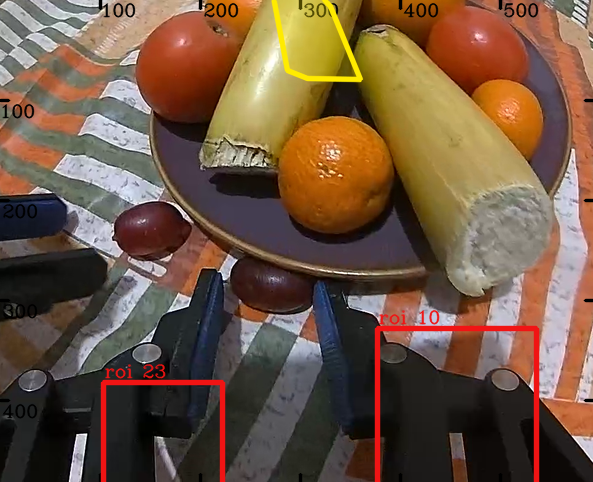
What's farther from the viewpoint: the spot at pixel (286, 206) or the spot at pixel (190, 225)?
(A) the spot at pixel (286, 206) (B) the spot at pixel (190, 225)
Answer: B
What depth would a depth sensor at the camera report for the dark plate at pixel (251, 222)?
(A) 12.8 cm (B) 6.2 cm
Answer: A
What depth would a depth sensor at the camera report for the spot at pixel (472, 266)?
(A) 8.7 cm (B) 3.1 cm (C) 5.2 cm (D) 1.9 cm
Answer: A
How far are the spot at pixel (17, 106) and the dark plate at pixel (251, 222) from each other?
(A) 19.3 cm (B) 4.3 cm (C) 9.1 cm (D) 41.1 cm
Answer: A
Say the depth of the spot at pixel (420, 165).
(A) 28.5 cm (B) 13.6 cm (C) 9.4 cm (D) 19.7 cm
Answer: C
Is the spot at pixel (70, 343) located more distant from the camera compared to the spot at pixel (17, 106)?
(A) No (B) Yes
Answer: A
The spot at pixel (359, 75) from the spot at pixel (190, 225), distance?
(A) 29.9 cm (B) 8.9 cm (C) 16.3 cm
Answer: B
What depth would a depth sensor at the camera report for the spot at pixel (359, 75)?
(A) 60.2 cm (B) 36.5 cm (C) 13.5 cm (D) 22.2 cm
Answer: C
